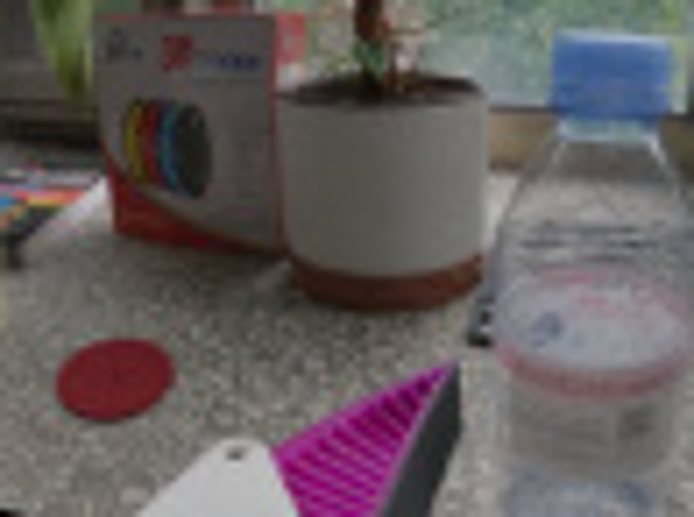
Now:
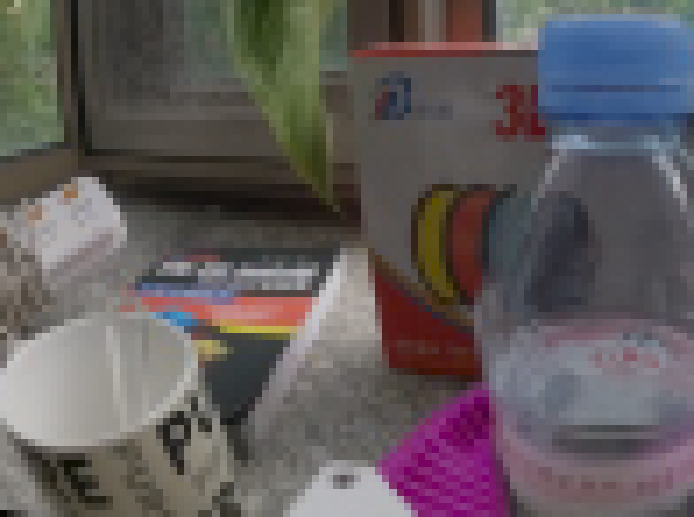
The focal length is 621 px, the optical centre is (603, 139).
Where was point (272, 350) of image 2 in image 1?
[50, 212]
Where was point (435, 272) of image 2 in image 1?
[133, 161]
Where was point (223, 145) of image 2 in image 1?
[63, 93]
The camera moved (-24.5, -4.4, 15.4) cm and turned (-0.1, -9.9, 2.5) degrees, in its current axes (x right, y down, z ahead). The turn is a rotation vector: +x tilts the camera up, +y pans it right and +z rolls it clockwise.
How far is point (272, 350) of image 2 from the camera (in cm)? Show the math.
Same point in image 1: (50, 212)
Lens distortion: too large to triangulate
Estimated depth ≈ 34.8 cm
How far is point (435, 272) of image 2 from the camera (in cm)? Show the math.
Same point in image 1: (133, 161)
Lens distortion: too large to triangulate
Estimated depth ≈ 36.1 cm
